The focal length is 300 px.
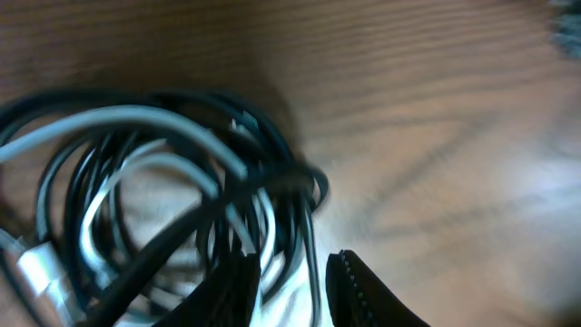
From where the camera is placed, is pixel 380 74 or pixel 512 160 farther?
pixel 512 160

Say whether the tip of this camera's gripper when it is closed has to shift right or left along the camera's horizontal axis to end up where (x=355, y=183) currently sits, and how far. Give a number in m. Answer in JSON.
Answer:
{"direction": "right", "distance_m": 0.036}

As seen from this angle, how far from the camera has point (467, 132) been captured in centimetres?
17.6

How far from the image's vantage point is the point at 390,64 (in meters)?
0.15

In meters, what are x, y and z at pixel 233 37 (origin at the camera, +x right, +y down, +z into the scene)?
(-0.027, -0.058, 0.135)

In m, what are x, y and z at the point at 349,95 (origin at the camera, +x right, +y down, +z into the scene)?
(0.029, -0.035, 0.154)

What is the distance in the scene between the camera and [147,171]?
13.8cm

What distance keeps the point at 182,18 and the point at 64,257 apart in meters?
0.12

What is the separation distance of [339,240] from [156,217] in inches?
3.90

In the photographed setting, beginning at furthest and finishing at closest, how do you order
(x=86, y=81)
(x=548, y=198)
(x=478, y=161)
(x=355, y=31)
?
(x=548, y=198), (x=478, y=161), (x=355, y=31), (x=86, y=81)

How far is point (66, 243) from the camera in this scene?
133 millimetres

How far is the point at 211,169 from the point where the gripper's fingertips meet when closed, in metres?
0.07

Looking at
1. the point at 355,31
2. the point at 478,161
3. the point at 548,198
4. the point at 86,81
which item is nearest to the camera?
the point at 86,81

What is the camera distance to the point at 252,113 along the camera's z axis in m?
0.14

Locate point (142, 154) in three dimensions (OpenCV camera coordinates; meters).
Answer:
(-0.069, -0.004, 0.135)

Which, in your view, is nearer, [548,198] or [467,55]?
[467,55]

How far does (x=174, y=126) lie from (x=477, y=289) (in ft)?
0.74

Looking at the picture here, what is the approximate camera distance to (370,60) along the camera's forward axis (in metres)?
0.15

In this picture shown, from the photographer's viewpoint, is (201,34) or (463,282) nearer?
(201,34)

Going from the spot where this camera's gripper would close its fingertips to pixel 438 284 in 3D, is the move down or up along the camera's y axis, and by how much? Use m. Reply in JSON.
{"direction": "down", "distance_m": 0.047}

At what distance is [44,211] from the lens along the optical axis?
0.431 ft

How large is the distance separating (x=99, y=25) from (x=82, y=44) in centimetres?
1.0

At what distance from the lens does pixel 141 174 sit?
0.14m

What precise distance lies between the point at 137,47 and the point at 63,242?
0.09 metres

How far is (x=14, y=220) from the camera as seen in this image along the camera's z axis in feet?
0.43

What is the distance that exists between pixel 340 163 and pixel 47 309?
6.38 inches

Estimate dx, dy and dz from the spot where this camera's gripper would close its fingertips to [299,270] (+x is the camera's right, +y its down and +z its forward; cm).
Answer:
(0.5, 2.7, 7.3)
